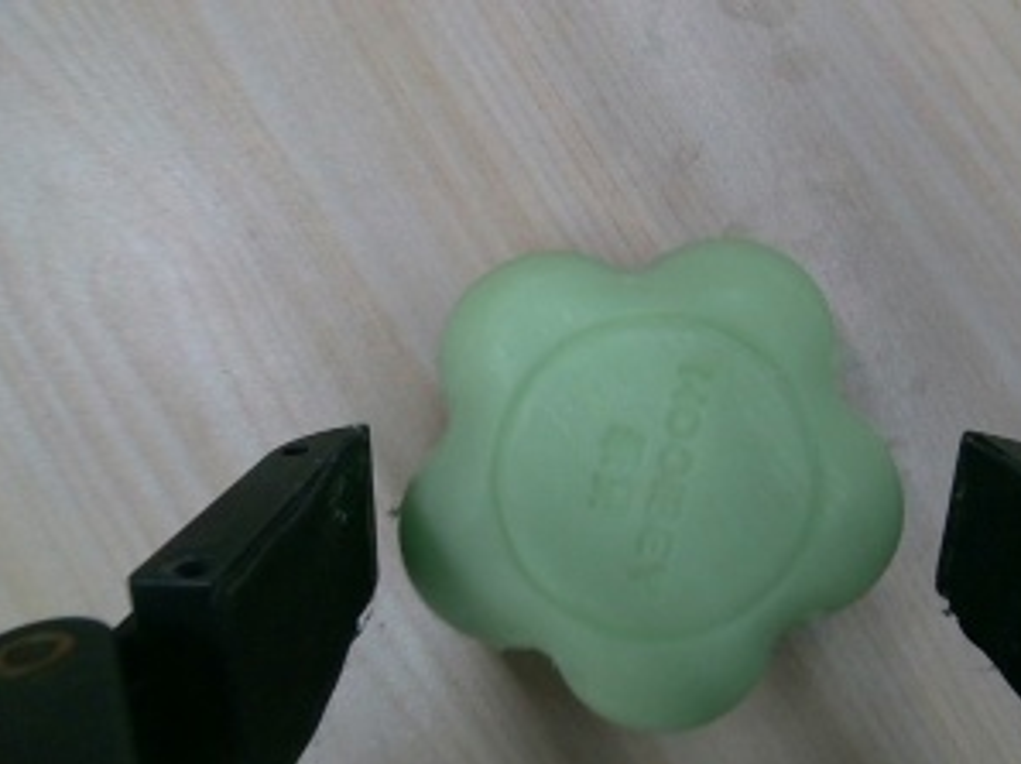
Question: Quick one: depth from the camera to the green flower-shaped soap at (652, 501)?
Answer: About 89 millimeters.

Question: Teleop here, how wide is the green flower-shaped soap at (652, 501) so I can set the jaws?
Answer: About 62 millimeters, judging by the image.

